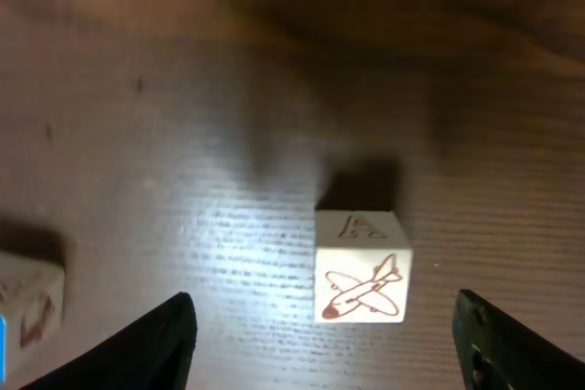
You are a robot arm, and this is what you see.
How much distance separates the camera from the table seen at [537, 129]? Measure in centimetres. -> Its depth is about 13 cm.
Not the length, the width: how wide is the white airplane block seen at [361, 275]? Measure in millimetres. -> Maybe 30 mm.
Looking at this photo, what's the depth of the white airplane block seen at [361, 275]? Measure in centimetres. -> 11 cm, roughly.
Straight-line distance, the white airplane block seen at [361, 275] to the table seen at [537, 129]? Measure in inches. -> Looks like 3 in.
